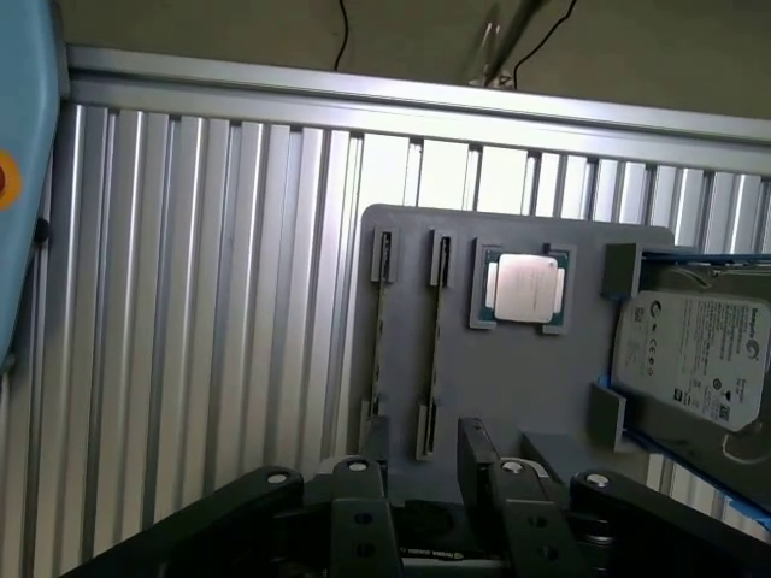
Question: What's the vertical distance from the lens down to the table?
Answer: 319 mm

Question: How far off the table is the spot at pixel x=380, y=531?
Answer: 241 mm

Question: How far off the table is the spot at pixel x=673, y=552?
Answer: 239 mm

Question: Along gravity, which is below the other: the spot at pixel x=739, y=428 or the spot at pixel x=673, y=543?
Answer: the spot at pixel x=739, y=428

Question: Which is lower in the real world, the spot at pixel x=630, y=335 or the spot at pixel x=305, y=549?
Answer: the spot at pixel x=630, y=335

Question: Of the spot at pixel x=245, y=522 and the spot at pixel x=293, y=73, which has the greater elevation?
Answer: the spot at pixel x=245, y=522

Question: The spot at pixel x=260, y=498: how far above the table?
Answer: 229 mm

